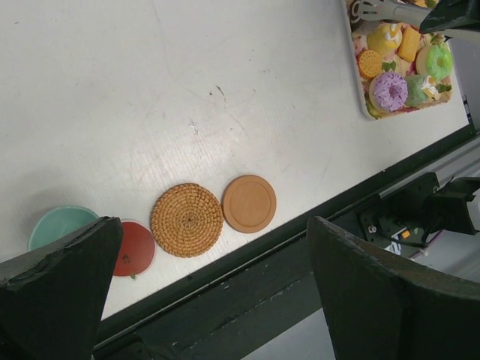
> Need depth of the mint green cup @ (66,219) from the camera. (Unit: mm) No need to be exact. Digits only.
401
> Is the gripper more to the left than the mint green cup @ (66,219) is?
no
